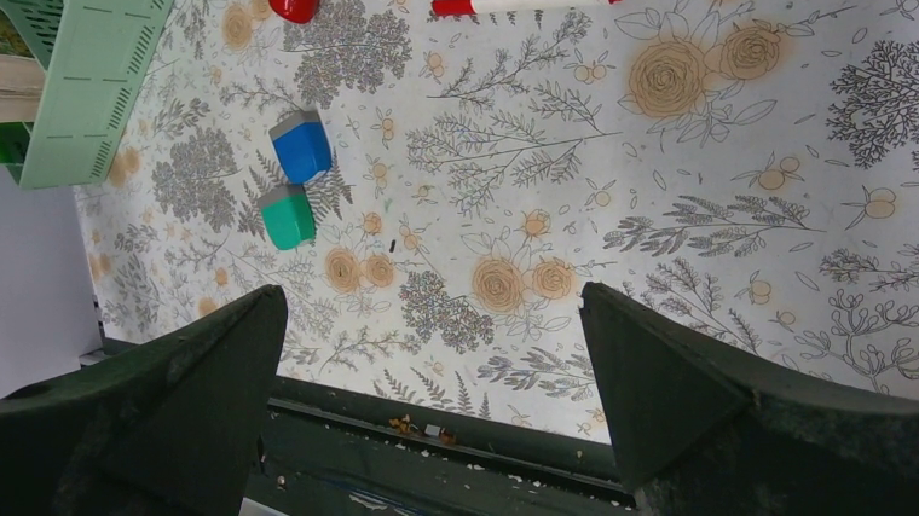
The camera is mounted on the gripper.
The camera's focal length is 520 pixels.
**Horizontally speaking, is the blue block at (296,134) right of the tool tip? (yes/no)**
No

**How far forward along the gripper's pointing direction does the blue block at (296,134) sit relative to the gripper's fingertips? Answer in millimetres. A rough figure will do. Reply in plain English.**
About 248 millimeters along the axis.

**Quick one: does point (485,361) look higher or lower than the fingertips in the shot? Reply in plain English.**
In the shot, point (485,361) appears lower than the fingertips.

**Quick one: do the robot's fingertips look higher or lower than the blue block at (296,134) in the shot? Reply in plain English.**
The robot's fingertips are lower in the shot.

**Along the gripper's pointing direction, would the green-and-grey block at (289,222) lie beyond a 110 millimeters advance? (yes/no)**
Yes

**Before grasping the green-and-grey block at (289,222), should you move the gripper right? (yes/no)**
No

